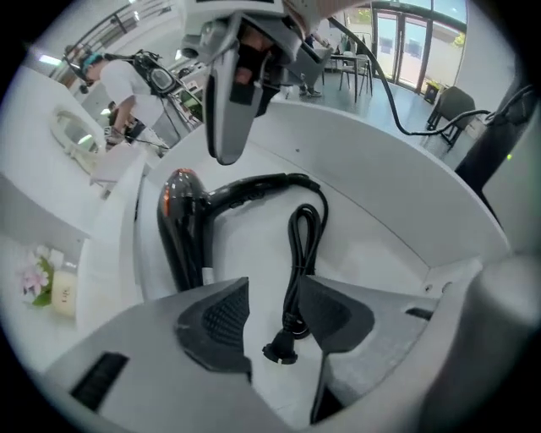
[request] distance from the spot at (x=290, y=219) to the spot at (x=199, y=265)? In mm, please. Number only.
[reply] 136
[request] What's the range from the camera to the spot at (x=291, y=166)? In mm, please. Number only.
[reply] 234
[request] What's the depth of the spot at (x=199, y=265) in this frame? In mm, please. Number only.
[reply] 143
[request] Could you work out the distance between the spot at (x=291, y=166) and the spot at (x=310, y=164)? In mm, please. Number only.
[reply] 44
